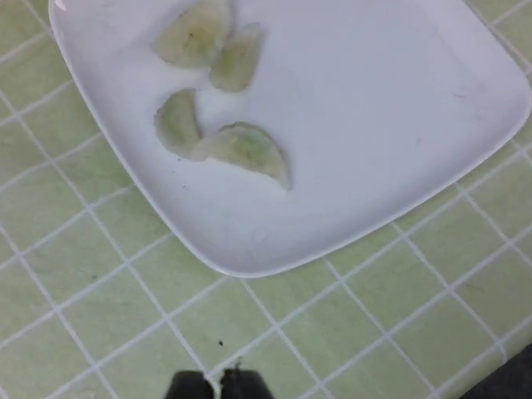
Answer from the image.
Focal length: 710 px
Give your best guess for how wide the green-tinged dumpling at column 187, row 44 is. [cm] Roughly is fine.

My estimate is 3 cm.

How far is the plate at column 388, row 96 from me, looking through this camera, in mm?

447 mm.

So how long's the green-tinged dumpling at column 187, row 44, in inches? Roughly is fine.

Roughly 2 in at its longest.

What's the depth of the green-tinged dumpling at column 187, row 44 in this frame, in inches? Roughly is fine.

17 in from the camera.

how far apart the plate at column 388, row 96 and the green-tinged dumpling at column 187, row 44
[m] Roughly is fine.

My estimate is 0.13 m.

